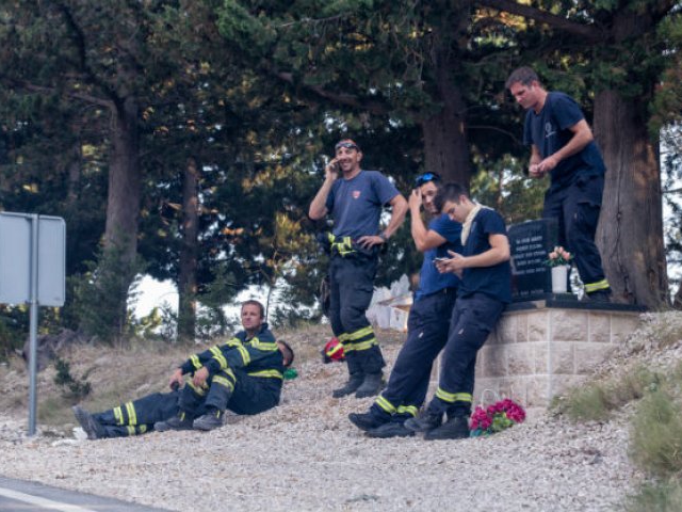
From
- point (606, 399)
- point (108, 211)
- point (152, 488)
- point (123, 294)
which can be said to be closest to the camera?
point (152, 488)

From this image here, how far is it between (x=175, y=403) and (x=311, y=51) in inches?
343

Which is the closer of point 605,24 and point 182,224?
point 605,24

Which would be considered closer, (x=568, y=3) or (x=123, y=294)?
(x=568, y=3)

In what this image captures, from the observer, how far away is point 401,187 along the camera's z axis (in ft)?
131

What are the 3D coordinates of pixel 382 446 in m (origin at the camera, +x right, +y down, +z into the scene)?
(0.30, 1.38, 16.40)

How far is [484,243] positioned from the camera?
16.7 m

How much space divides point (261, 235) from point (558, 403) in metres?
37.8

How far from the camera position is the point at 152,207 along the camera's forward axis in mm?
57270

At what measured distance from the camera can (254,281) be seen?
54499 mm

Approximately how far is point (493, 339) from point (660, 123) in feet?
29.3

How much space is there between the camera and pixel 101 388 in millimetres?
28475

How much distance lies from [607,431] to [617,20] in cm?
1400

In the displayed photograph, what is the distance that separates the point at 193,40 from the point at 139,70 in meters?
10.7

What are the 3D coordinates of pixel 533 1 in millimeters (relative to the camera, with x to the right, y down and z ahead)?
(2563, -3386, 30108)

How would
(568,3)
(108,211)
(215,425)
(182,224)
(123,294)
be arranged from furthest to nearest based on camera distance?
1. (182,224)
2. (108,211)
3. (123,294)
4. (568,3)
5. (215,425)

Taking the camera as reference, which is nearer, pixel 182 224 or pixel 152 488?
pixel 152 488

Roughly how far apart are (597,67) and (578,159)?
31.2 ft

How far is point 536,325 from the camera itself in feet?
55.7

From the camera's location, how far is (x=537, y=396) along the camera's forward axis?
16.8 metres

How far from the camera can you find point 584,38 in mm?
29158

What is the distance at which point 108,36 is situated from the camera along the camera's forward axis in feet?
122

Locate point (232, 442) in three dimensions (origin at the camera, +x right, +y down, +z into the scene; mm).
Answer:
(-862, 1482, 18013)
